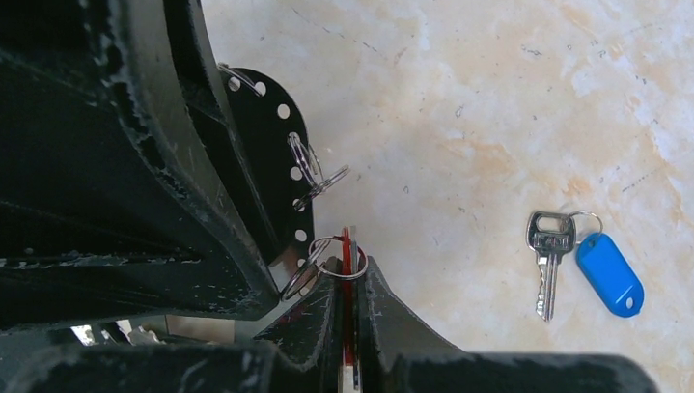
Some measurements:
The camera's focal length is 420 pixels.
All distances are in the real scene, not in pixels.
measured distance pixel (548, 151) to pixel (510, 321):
9 cm
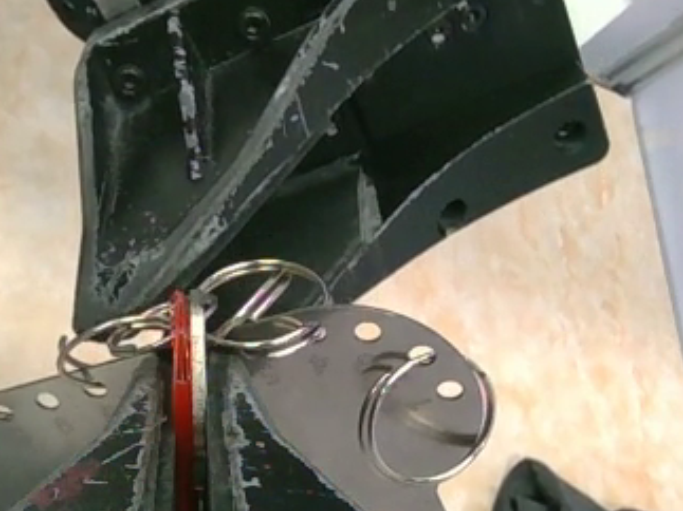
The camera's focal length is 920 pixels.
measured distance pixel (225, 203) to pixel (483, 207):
7 cm
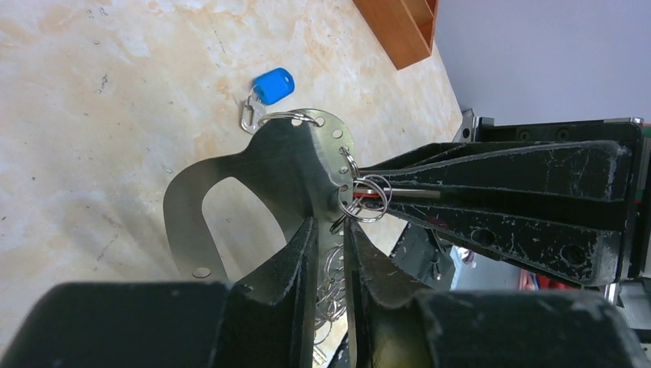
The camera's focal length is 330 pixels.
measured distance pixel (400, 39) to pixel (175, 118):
32 cm
